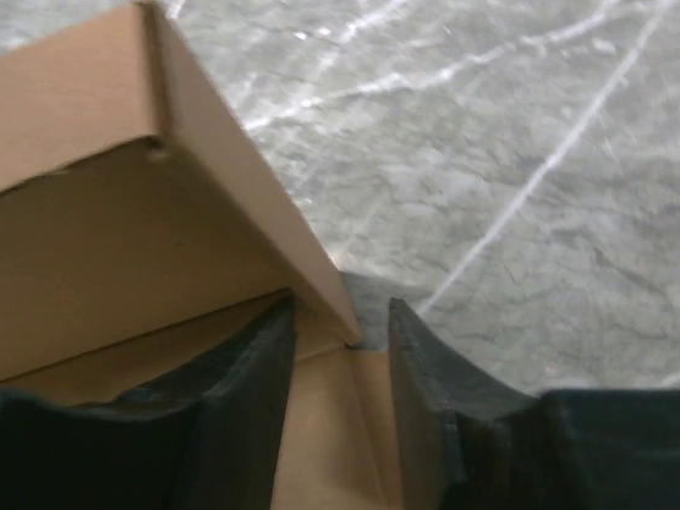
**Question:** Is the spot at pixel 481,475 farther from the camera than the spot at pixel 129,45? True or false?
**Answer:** False.

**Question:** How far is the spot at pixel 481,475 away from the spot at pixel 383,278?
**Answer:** Approximately 5.6 in.

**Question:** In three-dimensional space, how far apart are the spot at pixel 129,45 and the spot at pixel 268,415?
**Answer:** Approximately 3.1 in.

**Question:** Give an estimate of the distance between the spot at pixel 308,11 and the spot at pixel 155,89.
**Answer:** Approximately 6.9 in.

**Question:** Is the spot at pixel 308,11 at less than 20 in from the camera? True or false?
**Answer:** True.

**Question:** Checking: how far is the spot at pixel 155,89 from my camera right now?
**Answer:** Approximately 2.9 in.

